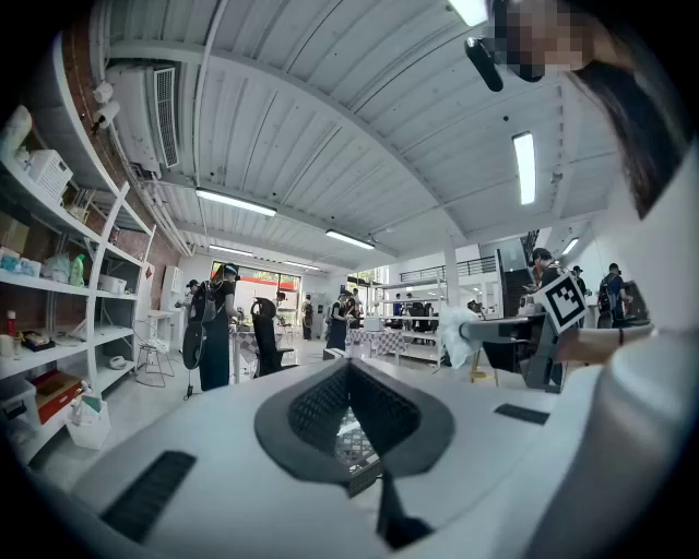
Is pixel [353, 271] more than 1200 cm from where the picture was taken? No.
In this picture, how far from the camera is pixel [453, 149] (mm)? Depth: 1458 mm.
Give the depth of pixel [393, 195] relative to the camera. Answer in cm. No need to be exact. 244 cm, roughly.
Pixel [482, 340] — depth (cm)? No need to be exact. Close to 19 cm.
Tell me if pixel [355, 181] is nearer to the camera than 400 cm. Yes.
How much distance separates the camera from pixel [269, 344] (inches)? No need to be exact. Maybe 44 in.
